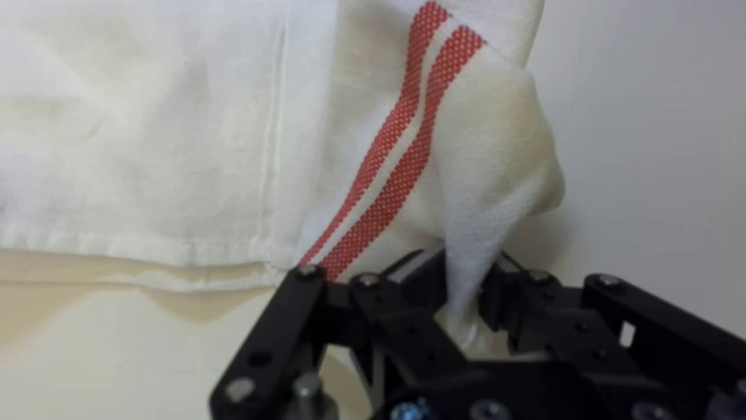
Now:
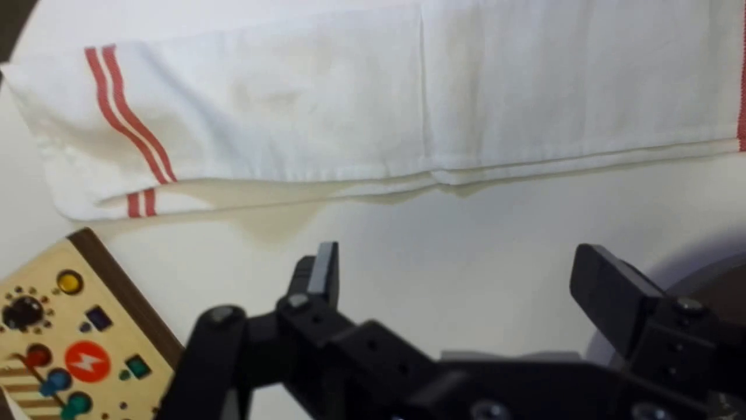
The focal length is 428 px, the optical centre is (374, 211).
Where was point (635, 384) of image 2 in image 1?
on the gripper
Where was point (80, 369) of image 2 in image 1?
out of view
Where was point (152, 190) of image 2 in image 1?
out of view
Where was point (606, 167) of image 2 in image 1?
hidden
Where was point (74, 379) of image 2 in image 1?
out of view
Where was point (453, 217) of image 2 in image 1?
hidden
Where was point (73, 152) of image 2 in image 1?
out of view
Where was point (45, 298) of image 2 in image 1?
out of view
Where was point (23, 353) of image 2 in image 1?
out of view
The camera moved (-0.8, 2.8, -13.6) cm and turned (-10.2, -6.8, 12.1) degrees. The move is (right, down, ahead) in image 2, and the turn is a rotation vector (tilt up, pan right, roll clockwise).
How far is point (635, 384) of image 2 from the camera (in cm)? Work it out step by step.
Same point in image 1: it moves with the camera, so can't triangulate
Depth ≈ 7.8 cm
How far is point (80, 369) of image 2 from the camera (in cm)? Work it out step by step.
Same point in image 1: out of view, so can't triangulate
Depth ≈ 38.2 cm
